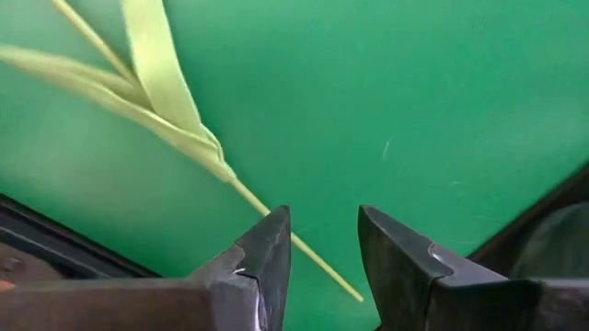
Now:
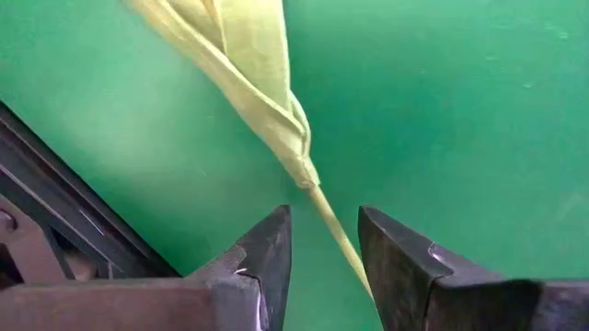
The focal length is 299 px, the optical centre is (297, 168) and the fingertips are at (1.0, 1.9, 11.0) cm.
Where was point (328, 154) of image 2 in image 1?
[236, 149]
